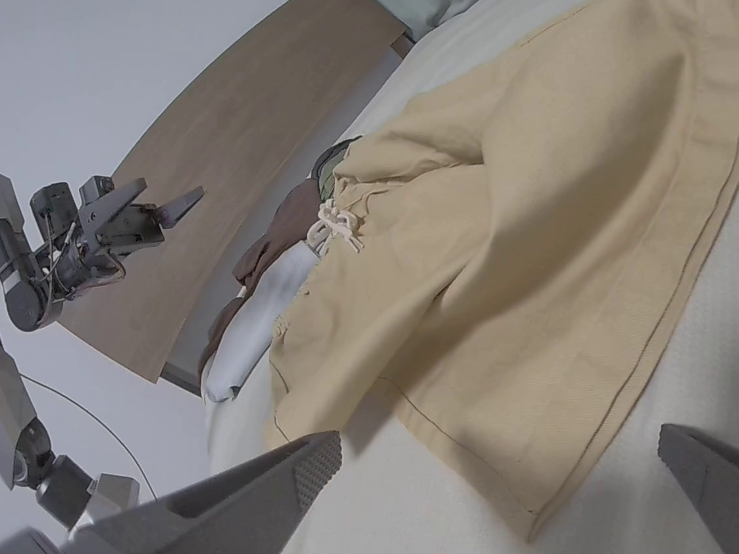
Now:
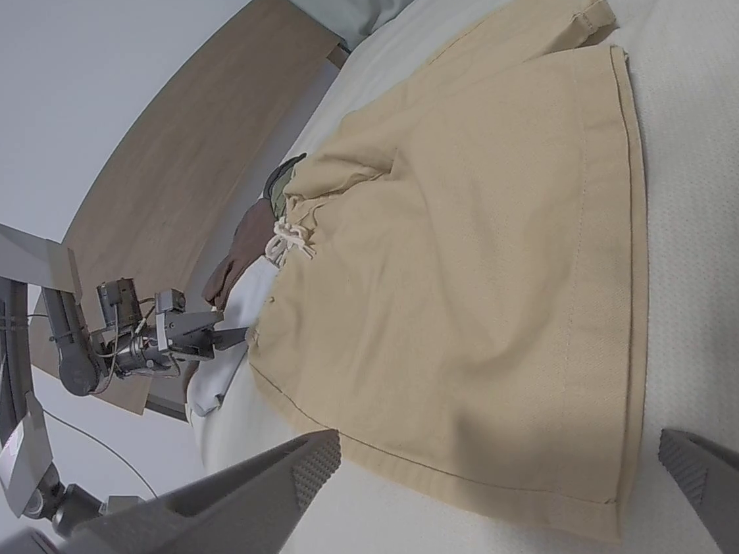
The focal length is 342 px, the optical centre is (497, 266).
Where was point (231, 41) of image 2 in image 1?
[295, 17]
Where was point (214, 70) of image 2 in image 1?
[275, 43]
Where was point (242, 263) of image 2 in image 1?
[279, 245]
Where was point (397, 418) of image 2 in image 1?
[474, 510]
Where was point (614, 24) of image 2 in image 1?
out of view
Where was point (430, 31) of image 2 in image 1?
[512, 18]
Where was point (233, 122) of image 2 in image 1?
[289, 98]
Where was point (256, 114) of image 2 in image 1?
[313, 93]
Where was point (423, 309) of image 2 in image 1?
[527, 359]
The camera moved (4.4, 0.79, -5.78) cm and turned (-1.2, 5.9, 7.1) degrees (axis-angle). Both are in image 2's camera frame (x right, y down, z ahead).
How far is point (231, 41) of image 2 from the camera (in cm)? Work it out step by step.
Same point in image 1: (295, 17)
Lens distortion: too large to triangulate
Depth by eye ≈ 87.4 cm
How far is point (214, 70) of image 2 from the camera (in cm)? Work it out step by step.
Same point in image 1: (275, 43)
Lens distortion: too large to triangulate
Depth by eye ≈ 84.0 cm
